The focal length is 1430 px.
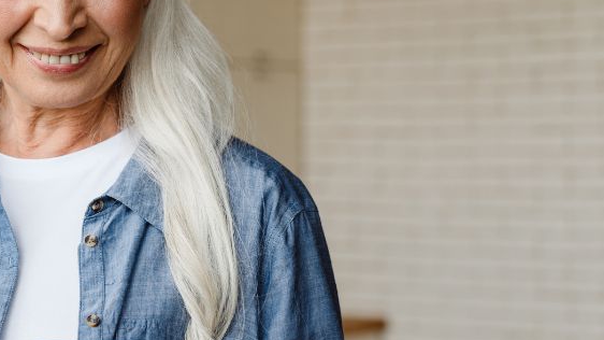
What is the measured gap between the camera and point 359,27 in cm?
531

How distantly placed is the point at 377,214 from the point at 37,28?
153 inches

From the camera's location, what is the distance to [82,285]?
1.43m

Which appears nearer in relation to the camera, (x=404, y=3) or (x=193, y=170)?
(x=193, y=170)

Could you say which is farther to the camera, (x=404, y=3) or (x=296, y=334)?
(x=404, y=3)

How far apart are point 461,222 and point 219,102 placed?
11.6 feet

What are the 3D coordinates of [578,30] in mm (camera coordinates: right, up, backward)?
(903, 454, -4816)

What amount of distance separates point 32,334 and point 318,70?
13.3 ft

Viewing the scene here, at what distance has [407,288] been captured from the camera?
203 inches

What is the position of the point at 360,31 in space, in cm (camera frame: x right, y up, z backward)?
(21, 50, -530)

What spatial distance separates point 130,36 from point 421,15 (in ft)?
12.4

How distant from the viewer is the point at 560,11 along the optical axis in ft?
15.9

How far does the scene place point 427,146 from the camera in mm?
5126

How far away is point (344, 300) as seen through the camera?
5.37 metres

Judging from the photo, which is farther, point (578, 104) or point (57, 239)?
point (578, 104)

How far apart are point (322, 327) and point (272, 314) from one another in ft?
0.20

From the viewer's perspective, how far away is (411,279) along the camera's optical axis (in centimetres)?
516

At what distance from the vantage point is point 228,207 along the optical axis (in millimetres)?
1450

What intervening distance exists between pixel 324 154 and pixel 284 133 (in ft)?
0.56

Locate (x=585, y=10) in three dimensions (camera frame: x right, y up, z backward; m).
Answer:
(0.92, 0.52, -4.81)

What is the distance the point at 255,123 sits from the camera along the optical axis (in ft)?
17.1
